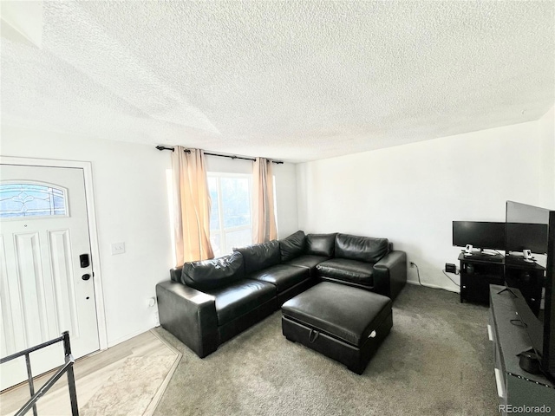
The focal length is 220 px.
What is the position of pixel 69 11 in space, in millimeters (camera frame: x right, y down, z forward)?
(-794, -751, 827)

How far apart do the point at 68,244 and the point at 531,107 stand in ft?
15.8

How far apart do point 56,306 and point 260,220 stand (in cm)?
281

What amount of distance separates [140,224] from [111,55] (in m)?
2.05

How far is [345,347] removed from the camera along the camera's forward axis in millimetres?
1876

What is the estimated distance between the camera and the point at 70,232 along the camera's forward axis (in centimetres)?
222

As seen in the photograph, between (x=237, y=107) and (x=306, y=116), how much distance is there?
67cm

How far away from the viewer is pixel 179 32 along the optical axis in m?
0.97

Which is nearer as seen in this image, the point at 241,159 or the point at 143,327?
the point at 143,327

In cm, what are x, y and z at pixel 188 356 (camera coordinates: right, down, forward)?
(-90, 151, 220)

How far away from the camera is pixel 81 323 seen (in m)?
2.28

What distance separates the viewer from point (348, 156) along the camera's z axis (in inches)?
164

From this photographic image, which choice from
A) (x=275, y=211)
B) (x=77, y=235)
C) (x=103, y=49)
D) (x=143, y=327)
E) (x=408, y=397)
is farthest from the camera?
(x=275, y=211)

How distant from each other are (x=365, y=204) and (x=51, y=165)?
4.29 m

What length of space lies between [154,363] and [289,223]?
331cm

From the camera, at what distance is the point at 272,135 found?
2652 millimetres

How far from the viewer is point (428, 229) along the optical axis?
3.39 meters

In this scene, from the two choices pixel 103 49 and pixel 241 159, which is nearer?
pixel 103 49

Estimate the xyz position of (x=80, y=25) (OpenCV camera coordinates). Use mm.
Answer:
(-820, -759, 899)

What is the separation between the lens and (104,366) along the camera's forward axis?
2.15 meters

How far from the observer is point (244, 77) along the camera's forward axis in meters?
1.36

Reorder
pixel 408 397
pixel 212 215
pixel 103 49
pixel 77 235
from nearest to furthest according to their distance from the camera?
pixel 103 49 → pixel 408 397 → pixel 77 235 → pixel 212 215

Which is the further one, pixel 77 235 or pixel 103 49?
pixel 77 235
